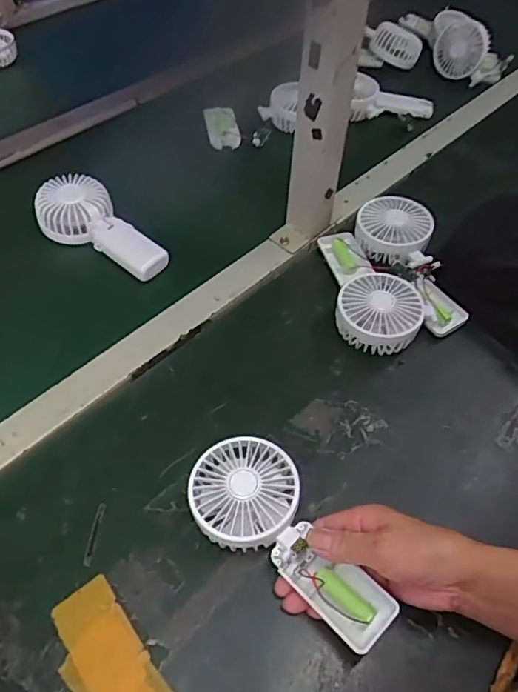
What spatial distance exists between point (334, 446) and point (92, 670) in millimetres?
260

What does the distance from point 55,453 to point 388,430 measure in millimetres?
306

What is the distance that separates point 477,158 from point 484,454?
462mm

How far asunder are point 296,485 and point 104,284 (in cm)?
32.7

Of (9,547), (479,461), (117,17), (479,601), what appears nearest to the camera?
(479,601)

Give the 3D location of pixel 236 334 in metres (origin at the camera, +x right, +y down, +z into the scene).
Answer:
(-0.024, -0.012, 0.571)

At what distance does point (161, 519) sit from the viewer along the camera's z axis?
45.5 cm

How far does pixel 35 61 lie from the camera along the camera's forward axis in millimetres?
937

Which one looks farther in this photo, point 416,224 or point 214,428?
point 416,224

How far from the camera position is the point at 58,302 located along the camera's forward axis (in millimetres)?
593

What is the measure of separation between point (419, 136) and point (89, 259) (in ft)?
1.667

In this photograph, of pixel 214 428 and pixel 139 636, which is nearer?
pixel 139 636

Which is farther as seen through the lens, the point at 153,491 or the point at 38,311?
the point at 38,311

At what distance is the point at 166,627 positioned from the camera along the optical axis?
404 mm

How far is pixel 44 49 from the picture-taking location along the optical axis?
94.6 centimetres

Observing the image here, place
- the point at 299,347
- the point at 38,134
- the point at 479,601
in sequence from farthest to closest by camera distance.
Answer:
the point at 38,134 → the point at 299,347 → the point at 479,601

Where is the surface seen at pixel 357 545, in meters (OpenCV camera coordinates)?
(0.071, 0.144, 0.391)

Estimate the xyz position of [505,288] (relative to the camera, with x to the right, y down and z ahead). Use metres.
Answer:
(0.268, -0.062, 0.588)

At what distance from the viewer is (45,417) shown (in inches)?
19.59

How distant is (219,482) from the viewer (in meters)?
0.431

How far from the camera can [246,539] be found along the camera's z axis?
40.5 centimetres

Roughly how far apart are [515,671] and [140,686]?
268mm

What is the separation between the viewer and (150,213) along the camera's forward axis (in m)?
0.892
